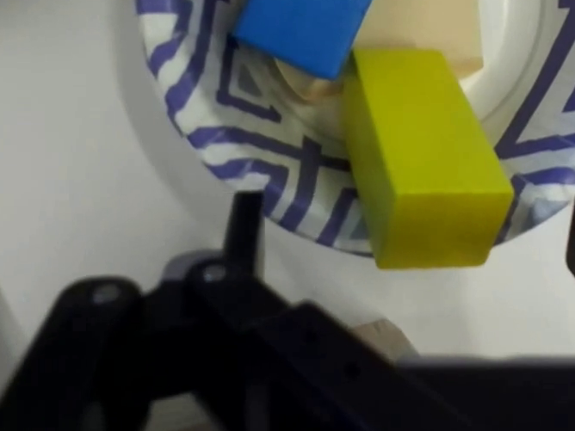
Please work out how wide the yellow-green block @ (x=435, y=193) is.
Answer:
Roughly 38 millimetres.
